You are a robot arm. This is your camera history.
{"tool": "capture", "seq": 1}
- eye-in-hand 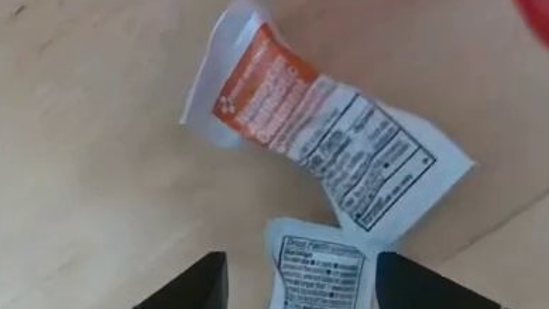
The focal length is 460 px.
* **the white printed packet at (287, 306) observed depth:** 11.6 cm
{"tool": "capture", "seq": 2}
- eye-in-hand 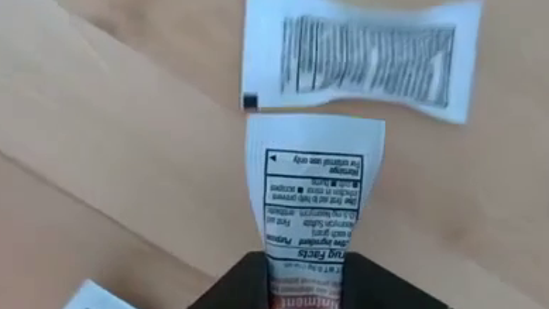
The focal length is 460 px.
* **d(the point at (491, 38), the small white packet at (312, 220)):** 7.9 cm
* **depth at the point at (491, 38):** 13.5 cm
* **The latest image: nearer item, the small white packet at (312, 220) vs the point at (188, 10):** the small white packet at (312, 220)
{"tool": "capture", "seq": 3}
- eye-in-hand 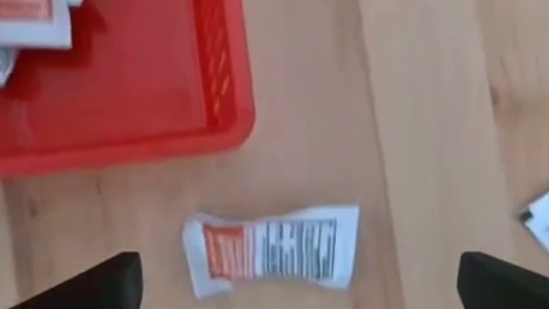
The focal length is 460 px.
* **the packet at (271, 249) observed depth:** 15.9 cm
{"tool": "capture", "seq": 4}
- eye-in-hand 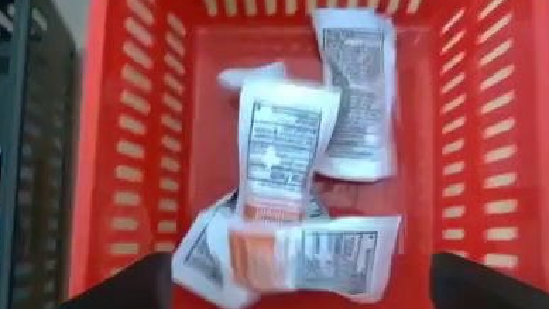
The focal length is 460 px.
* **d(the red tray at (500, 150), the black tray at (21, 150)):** 12.6 cm
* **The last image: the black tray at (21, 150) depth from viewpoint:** 11.9 cm
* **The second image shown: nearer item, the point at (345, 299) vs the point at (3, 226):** the point at (345, 299)
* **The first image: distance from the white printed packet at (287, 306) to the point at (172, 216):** 3.8 cm
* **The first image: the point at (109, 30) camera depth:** 9.7 cm
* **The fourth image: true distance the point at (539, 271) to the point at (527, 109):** 3.9 cm
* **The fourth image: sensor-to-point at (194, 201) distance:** 16.3 cm
